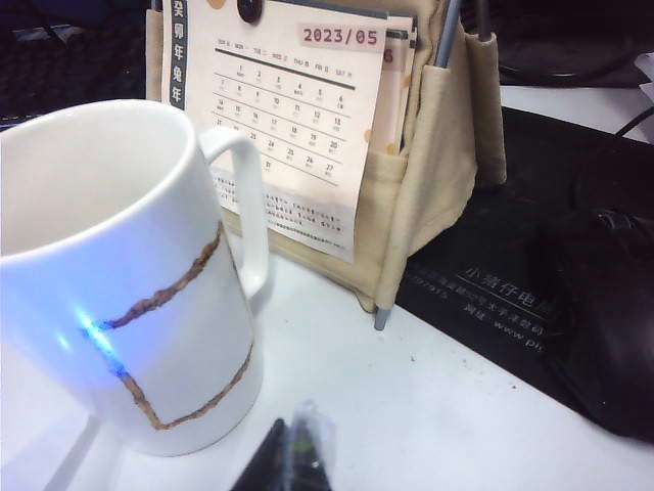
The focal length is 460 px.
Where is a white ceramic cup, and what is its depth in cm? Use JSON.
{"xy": [124, 299], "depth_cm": 12.8}
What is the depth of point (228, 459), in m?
0.19
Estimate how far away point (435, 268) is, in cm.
25.1
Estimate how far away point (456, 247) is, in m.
0.26
